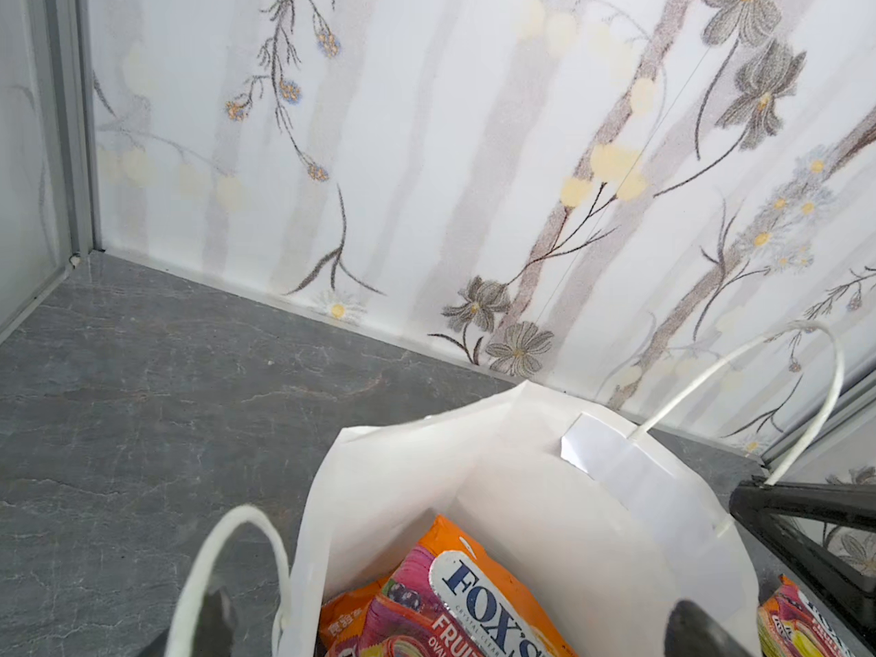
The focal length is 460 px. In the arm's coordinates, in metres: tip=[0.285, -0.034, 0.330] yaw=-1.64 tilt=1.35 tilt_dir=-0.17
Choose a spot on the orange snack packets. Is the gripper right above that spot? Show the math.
Orange snack packets: at (480, 653)
Where the gripper would land: below the image
Gap right in the image: about 0.114 m
Gap up in the image: about 0.067 m
Image right, in the arm's axes = (cos(yaw), sin(yaw)) = (cos(-1.64), sin(-1.64)) = (-0.069, -0.998)
Image up, in the arm's axes = (-sin(yaw), cos(yaw)) = (0.998, -0.069)
Move = gap right * image right + gap up * image up = 0.114 * (-0.069, -0.998) + 0.067 * (0.998, -0.069) = (0.059, -0.118) m
Target = tip + move = (0.285, -0.034) + (0.059, -0.118) = (0.344, -0.152) m
Distance to move = sqrt(0.059^2 + (-0.118)^2) = 0.132 m
Lined up (within 0.02 m)? 0.132 >= 0.02, so no
